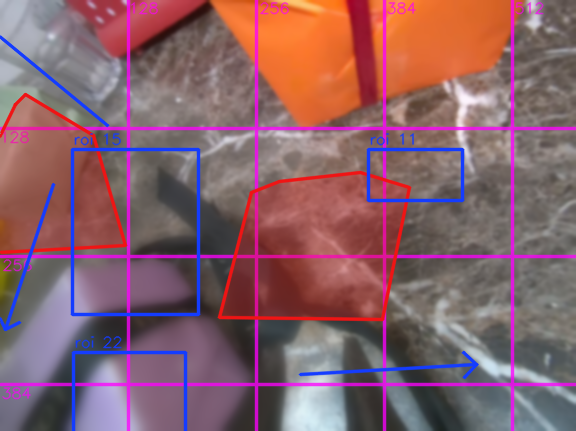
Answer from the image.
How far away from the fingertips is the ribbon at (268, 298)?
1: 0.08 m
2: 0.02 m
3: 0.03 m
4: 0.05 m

4

